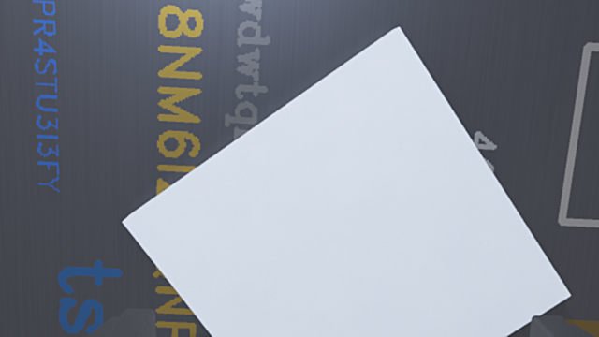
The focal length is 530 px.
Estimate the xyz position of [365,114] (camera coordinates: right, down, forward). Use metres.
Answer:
(0.019, -0.015, 0.151)

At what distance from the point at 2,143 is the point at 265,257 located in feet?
0.283

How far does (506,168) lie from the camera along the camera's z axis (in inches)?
6.44

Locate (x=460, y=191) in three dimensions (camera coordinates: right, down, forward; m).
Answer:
(0.047, 0.007, 0.155)

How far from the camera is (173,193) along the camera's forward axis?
15.4 centimetres

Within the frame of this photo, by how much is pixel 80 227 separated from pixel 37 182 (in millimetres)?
19

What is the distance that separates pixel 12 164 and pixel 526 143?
0.157m

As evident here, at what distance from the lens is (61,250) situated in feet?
0.541

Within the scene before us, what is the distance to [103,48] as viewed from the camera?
6.08 inches

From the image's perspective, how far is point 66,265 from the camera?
0.544 ft

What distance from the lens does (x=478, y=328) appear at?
0.163 metres

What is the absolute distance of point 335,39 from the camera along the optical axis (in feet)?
0.510

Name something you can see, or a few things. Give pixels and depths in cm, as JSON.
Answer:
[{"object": "tile", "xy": [351, 219], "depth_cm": 15.6}]

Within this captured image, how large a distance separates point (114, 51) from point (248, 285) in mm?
80

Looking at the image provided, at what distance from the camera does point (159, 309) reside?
16.9cm
